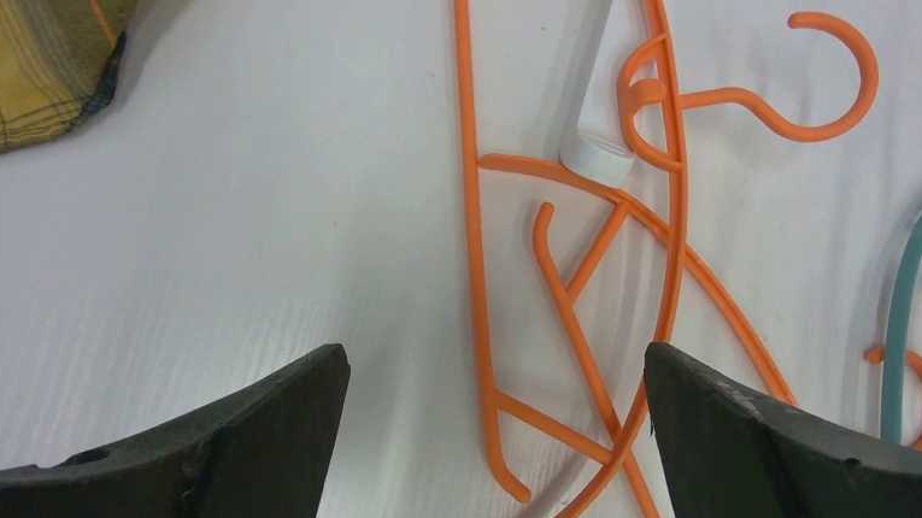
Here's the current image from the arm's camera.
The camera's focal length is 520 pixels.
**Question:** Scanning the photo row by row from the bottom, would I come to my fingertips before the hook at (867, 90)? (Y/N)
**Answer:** Y.

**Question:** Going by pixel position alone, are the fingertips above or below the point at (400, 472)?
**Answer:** The fingertips appear above the point at (400, 472) in the picture.

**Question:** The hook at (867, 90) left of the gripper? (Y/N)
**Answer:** N

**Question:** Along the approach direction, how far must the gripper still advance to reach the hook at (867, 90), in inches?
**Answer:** Something like 5.4 inches.

